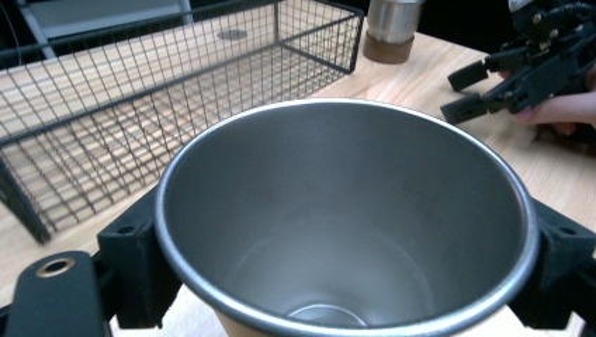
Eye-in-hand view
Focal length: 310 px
### More than 92 millimetres between the camera and the cup located at column 345, row 216? Answer yes or no.
yes

### What distance separates the point at column 390, row 191 from the camera? [millimeters]
approx. 102 millimetres

### distance from the point at column 135, row 180 to the cup located at column 345, row 216? [millimeters]
approx. 202 millimetres

